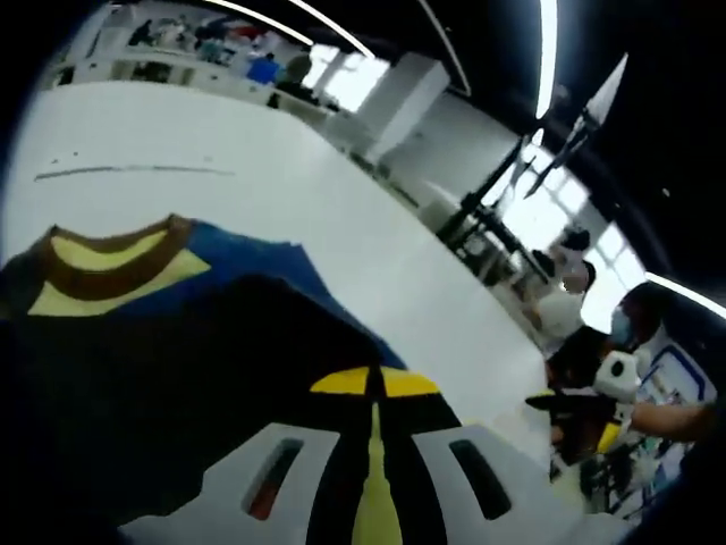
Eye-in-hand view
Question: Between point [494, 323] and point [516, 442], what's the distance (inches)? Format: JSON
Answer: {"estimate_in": 9.6}

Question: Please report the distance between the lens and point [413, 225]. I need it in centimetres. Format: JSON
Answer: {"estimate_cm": 53.6}

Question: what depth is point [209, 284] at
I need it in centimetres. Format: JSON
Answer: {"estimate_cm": 13.0}

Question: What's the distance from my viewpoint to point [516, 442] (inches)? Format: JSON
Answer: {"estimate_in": 7.1}

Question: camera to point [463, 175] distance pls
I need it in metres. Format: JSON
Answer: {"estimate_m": 3.852}

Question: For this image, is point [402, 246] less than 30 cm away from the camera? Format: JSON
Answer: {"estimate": false}

